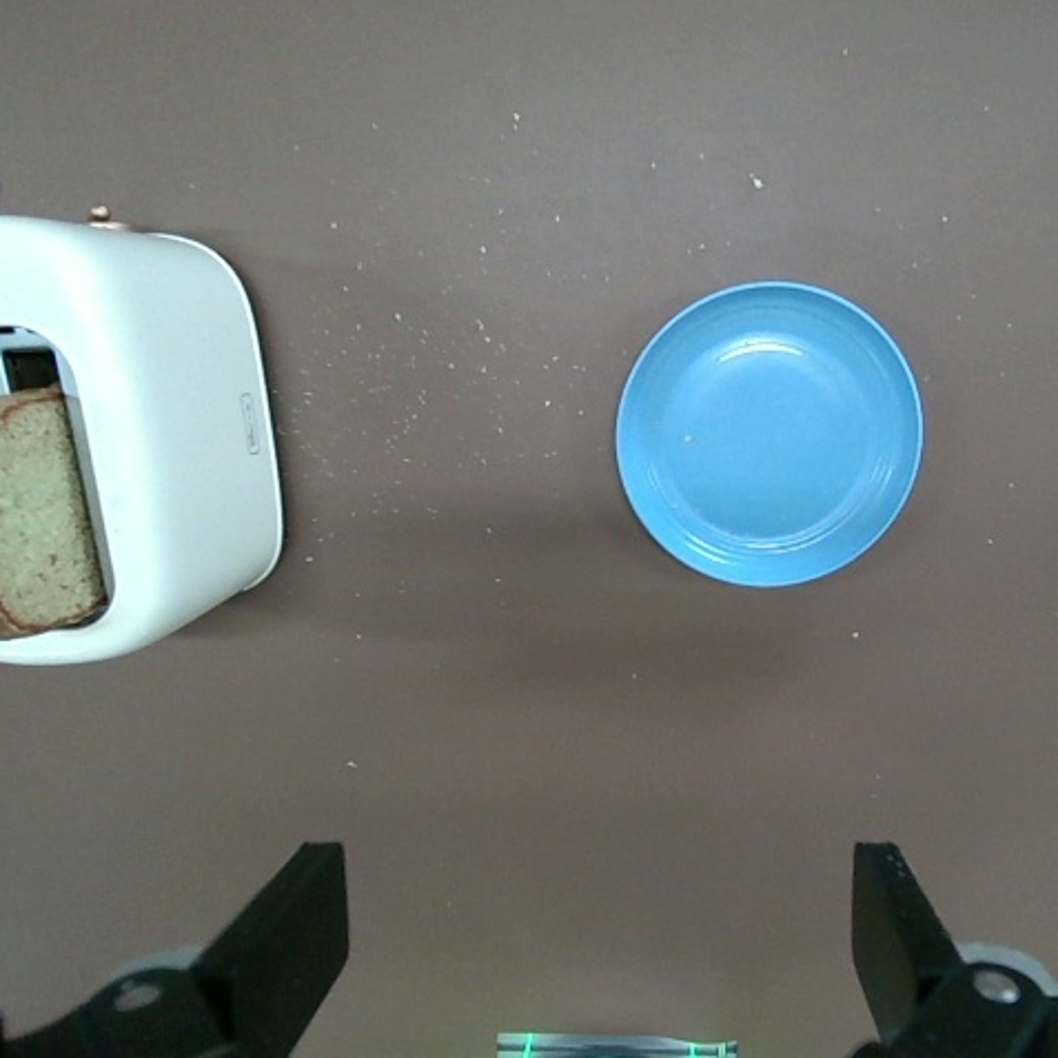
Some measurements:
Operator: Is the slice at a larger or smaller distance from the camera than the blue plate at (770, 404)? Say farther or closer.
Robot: closer
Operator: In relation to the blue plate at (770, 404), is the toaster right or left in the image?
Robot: left
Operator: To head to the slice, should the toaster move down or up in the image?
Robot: down
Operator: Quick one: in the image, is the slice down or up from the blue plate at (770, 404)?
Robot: down
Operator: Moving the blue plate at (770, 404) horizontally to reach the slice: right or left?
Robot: left
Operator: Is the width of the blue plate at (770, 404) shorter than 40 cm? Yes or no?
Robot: yes
